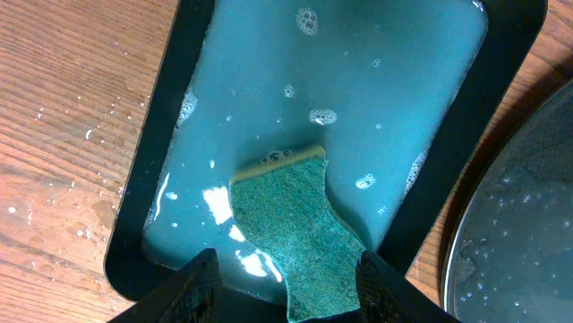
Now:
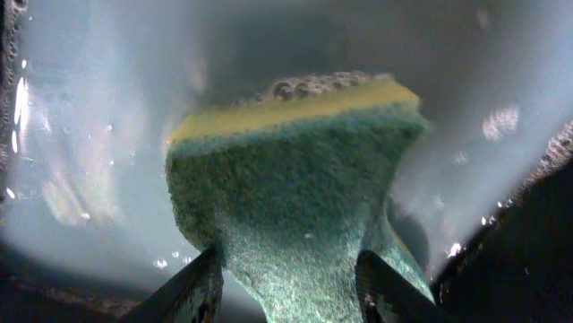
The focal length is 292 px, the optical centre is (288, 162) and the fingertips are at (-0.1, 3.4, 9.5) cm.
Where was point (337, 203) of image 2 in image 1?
[300, 198]
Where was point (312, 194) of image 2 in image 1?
[288, 195]
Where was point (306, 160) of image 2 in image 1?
[283, 181]
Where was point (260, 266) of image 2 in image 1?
[272, 240]
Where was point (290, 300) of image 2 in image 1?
[291, 257]
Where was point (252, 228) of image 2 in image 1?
[266, 215]
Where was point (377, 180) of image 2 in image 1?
[315, 187]
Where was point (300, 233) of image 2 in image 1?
[287, 214]
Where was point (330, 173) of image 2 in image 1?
[294, 185]
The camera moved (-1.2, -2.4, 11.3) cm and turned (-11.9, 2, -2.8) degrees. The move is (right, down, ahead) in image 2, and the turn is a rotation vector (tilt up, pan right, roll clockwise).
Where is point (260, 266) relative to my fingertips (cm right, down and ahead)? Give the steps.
Match in image 1: (272, 240)
Lens distortion: small
Without the rotation = (272, 240) rotated by (11.9, -2, 2.8) degrees = (260, 177)
Shift in y = 177 - 266 = -89 px
Pixels from centre = 177 - 162 = 15 px
Depth = (focal length * move down - pixels from centre * move ahead) / shift = (292 * (-2.4) - 15 * 11.3) / (-89) = (-700.8 - 169.5) / (-89) = -870.3 / (-89) = 9.8 cm
Right of the camera = (x - centre x) * depth / focal length = (260 - 288) * 9.8 / 292 = -0.9 cm
Down from the camera = (y - centre y) * depth / focal length = (266 - 162) * 9.8 / 292 = 3.5 cm
From the fingertips = (right, down, depth) - fingertips = (-0.9, 3.5, 9.8) - (-0.1, 3.4, 9.5) = (-0.8, 0.1, 0.3) cm
Between the fingers? yes
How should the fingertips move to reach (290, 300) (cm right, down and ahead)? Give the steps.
Match in image 1: (291, 257)
Lens distortion: small
Without the rotation = (291, 257) rotated by (11.9, -2, 2.8) degrees = (278, 193)
Shift in y = 193 - 300 = -107 px
Pixels from centre = 193 - 162 = 31 px
Depth = (focal length * move down - pixels from centre * move ahead) / shift = (292 * (-2.4) - 31 * 11.3) / (-107) = (-700.8 - 350.3) / (-107) = -1051.1 / (-107) = 9.8 cm
Right of the camera = (x - centre x) * depth / focal length = (290 - 288) * 9.8 / 292 = 0.1 cm
Down from the camera = (y - centre y) * depth / focal length = (300 - 162) * 9.8 / 292 = 4.6 cm
From the fingertips = (right, down, depth) - fingertips = (0.1, 4.6, 9.8) - (-0.1, 3.4, 9.5) = (0.2, 1.2, 0.3) cm
Between the fingers? maybe
